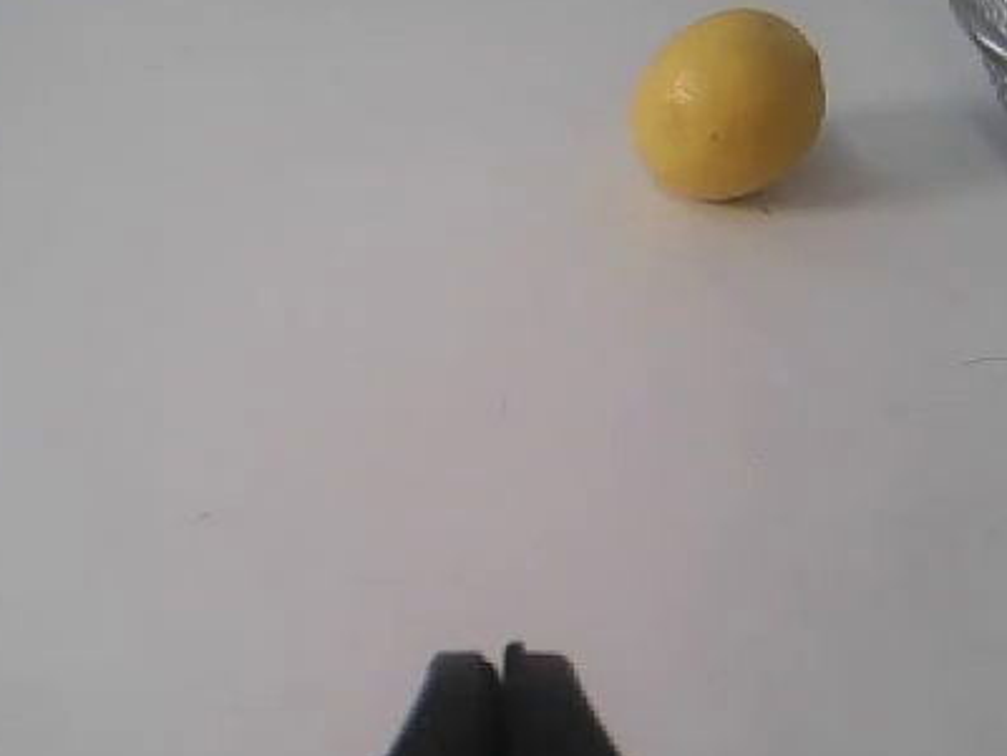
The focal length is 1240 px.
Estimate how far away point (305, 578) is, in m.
0.304
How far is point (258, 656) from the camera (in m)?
0.286
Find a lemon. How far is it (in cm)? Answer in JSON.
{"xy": [731, 104], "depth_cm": 37.3}
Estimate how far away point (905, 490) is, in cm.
30.8
